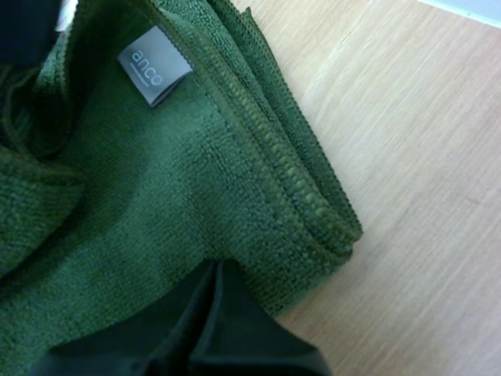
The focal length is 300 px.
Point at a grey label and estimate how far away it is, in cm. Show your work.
Location: (154, 66)
Edge pixels: (132, 82), (176, 47)
Size in pixels = sqrt((176 - 132)^2 + (82 - 47)^2) = 56 px
Physical size ≈ 2.5 cm
Depth = focal length * physical size / size in pixels = 300 * 2.5 / 56 = 13.4 cm
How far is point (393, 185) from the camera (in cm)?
12.5
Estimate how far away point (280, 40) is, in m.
0.165
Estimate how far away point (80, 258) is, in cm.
12.7
